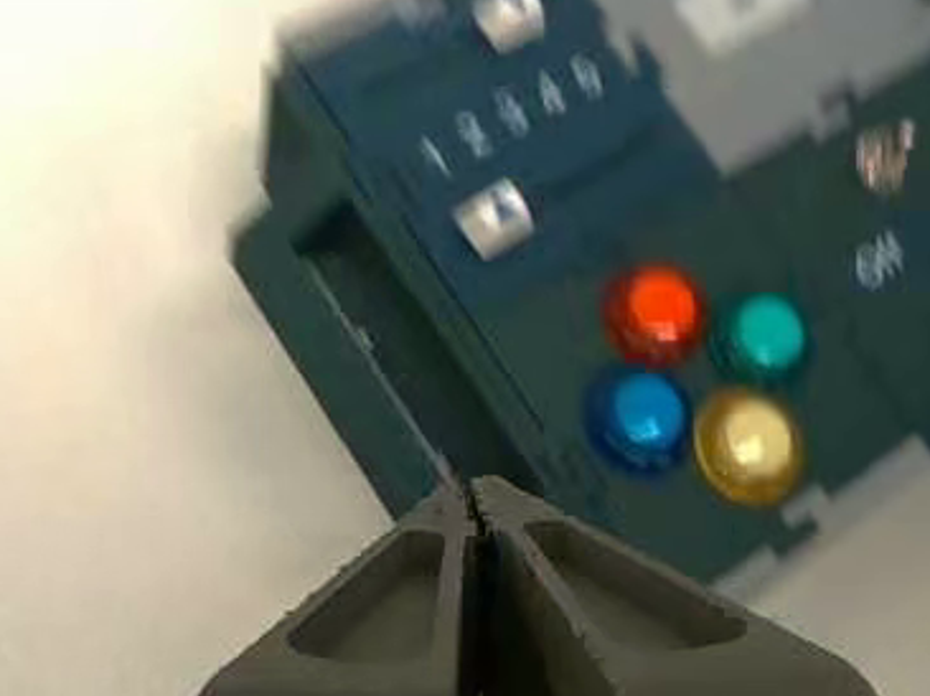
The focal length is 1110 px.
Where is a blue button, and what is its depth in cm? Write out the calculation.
Location: (641, 412)
Edges: (639, 372), (639, 471)
Size in pixels = 471 - 372 = 99 px
Physical size ≈ 2.8 cm
Depth = focal length × physical size / size in pixels = 1110 × 2.8 / 99 = 31.4 cm
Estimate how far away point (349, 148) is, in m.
0.338
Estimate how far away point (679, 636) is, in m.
0.090
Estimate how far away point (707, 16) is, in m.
0.373
